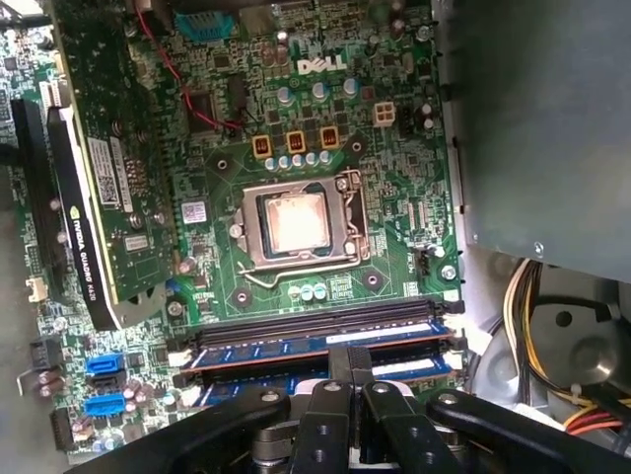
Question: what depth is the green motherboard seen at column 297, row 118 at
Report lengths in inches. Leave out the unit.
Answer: 8.5

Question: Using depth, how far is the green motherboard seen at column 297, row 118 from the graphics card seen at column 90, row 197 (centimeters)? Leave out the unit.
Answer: 11.3

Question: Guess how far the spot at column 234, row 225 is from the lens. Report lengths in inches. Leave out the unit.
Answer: 8.5

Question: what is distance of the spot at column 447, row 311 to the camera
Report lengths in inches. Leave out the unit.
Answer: 8.2

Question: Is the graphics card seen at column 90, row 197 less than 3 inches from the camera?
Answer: no

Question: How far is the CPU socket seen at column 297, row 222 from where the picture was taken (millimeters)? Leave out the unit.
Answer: 215

